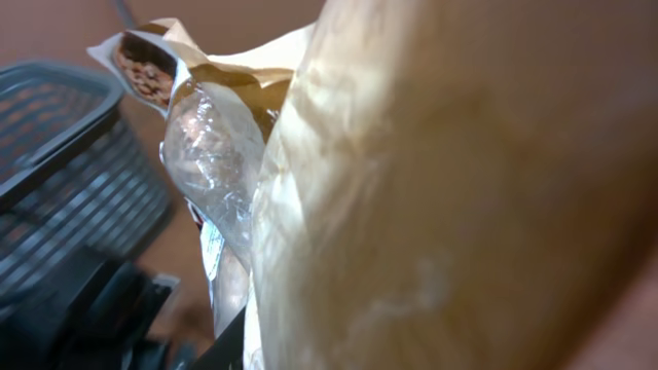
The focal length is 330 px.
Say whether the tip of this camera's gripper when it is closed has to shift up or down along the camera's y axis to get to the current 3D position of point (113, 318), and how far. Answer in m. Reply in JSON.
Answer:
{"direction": "down", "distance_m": 0.085}

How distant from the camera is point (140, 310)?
318 millimetres

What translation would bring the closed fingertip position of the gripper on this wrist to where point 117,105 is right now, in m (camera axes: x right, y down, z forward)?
(-0.292, -0.144, 0.369)

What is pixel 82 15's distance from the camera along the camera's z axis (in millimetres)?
725

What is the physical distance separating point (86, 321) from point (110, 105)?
30.2 cm

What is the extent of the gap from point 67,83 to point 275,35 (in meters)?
0.357

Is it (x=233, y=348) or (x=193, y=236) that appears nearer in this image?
(x=233, y=348)

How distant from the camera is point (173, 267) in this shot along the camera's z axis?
597 millimetres

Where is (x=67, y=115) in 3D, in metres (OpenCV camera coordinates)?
(-0.486, -0.127, 0.620)

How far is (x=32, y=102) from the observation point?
58.6cm

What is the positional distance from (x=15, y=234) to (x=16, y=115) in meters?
0.299

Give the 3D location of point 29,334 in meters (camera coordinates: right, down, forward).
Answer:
(-0.223, 0.114, 0.249)

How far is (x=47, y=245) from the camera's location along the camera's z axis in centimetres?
44.1

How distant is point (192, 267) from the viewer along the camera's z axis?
593 mm

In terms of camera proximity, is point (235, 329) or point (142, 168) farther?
point (142, 168)

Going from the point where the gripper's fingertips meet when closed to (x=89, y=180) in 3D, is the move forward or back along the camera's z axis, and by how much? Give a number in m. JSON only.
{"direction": "forward", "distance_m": 0.368}

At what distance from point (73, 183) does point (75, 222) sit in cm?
6.0

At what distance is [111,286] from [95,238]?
0.268 metres

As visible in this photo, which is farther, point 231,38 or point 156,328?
point 231,38

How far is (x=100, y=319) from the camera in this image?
0.283m

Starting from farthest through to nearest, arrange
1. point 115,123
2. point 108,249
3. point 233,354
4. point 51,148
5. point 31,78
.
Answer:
point 31,78, point 108,249, point 115,123, point 51,148, point 233,354

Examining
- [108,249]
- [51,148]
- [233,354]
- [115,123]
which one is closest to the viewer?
[233,354]

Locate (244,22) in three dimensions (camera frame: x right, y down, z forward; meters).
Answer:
(-0.134, -0.264, 0.542)

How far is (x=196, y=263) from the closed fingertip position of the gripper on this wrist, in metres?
0.563

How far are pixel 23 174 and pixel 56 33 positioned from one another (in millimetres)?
503

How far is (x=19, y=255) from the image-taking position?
16.33 inches

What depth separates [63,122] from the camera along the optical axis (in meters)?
0.631
